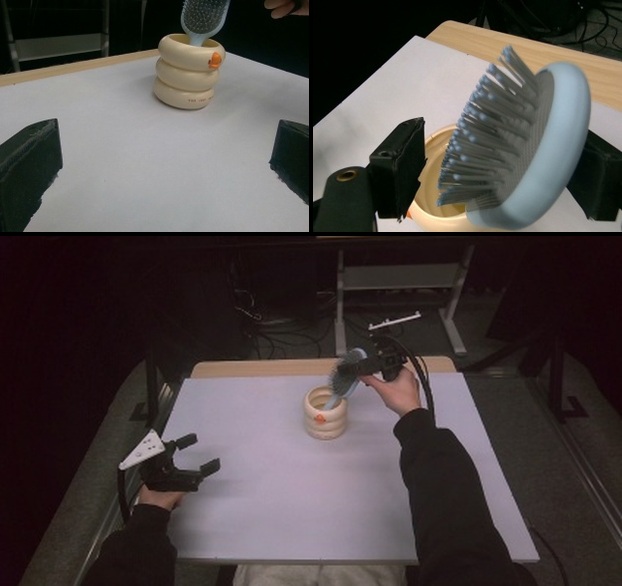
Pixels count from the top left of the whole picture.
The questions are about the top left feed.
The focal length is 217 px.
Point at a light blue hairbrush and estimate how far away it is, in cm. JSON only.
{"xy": [205, 16], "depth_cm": 32.1}
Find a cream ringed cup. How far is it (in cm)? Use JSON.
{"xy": [188, 76], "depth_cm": 31.1}
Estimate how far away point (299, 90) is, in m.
0.483
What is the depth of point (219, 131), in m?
0.310
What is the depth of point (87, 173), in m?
0.218
